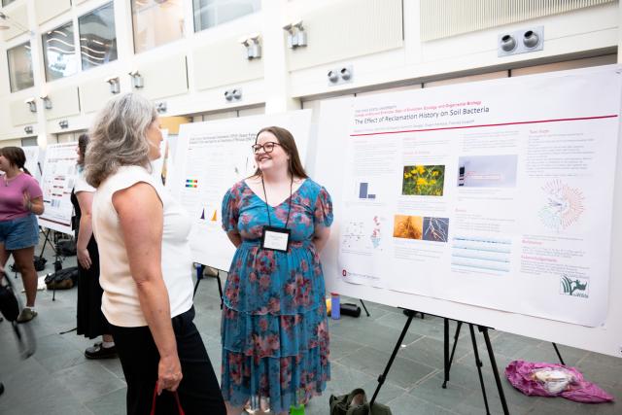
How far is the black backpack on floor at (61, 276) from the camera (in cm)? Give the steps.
Edges: (45, 282), (78, 274)
Actual size ≈ 41.1 cm
Size in pixels = sqrt((78 - 45)^2 + (282 - 274)^2) = 34 px
Focal length ≈ 420 px
Distance from the camera = focal length * actual size / size in pixels = 420 * 41.1 / 34 = 507.7 cm
